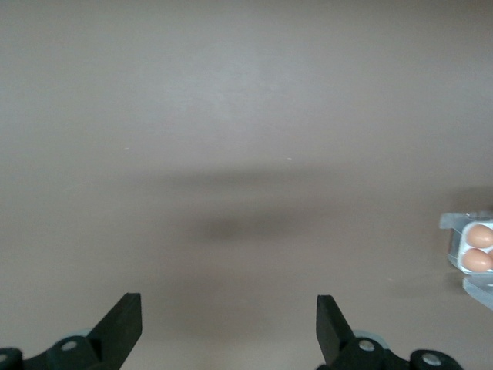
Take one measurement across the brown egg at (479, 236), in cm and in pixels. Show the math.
Physical span ≈ 4.1 cm
Edges: (479, 224), (479, 247)
Apparent span = 247 - 224 = 23 px
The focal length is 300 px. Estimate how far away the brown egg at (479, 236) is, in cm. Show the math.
Distance = focal length × physical span / apparent span = 300 × 4.1 / 23 = 53.5 cm
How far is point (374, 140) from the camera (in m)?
0.518
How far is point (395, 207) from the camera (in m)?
0.545
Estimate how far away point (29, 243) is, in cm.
52.9
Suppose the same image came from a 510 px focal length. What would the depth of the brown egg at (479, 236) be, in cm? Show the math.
Distance = focal length × physical span / apparent span = 510 × 4.1 / 23 = 90.9 cm
